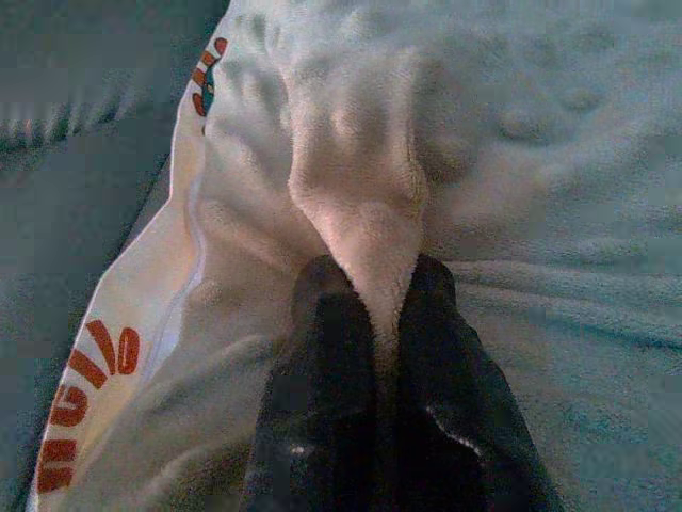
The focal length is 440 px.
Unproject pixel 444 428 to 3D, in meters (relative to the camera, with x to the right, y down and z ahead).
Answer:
(0.013, 0.023, 0.057)

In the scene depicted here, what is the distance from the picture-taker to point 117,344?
10.5 centimetres

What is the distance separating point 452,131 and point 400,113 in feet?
0.054

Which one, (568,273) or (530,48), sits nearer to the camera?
(568,273)

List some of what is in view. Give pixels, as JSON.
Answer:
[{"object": "cover hem bearing orange lettering", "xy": [100, 357]}]

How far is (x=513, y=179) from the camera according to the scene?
0.339 ft

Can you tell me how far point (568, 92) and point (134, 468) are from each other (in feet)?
0.435

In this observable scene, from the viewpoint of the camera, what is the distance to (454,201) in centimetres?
10.2

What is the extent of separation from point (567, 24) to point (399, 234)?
9.5 cm

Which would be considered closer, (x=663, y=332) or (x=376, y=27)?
(x=663, y=332)

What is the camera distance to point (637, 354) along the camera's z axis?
0.273 ft

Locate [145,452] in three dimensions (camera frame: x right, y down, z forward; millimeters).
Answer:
(-36, 36, 79)

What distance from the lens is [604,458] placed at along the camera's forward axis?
0.076 meters

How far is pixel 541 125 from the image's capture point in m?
0.108

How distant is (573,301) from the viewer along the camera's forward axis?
8.9 centimetres

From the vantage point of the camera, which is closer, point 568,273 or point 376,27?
point 568,273

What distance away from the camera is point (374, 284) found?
0.239ft
